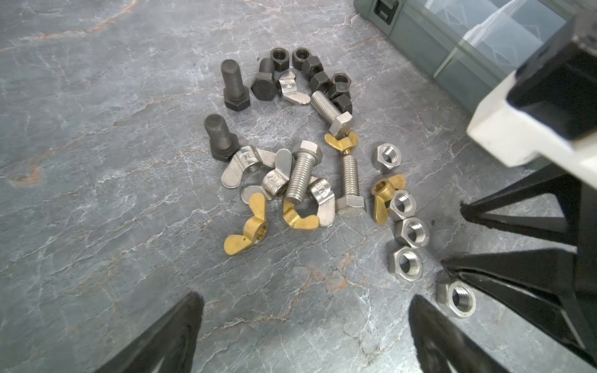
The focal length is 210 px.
If a level laser beam moves upward across the image from its bottom, which of the silver nut at (455, 296) or the brass wing nut at (384, 189) does it cross first?
The silver nut
I want to add a text label beside the brass wing nut at (384, 189) on its side away from the gripper. Should it go to the left or right of the brass wing nut at (384, 189)?
Right
